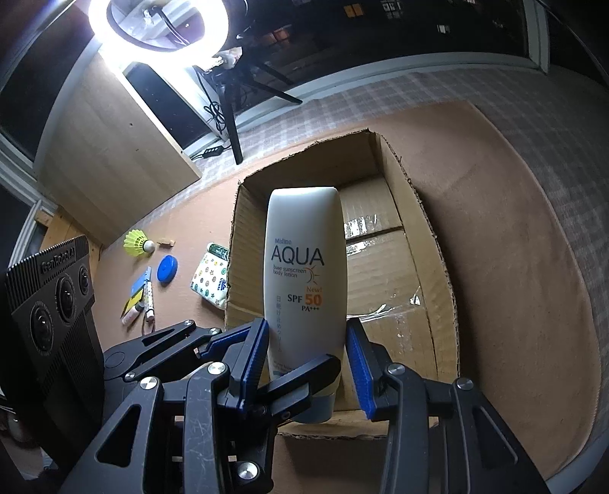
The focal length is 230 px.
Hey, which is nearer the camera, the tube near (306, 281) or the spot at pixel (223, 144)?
The tube near (306, 281)
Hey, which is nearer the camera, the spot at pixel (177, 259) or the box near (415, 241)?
The box near (415, 241)
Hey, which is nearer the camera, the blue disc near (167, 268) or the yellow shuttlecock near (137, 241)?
The blue disc
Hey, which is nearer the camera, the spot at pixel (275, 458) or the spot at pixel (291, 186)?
The spot at pixel (275, 458)
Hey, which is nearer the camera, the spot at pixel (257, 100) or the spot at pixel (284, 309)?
The spot at pixel (284, 309)
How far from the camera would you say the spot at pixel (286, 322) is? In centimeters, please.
11.4 cm
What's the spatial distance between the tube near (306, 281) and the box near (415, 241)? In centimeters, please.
12.6 cm
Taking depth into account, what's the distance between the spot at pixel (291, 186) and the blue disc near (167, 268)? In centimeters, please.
25.7 cm
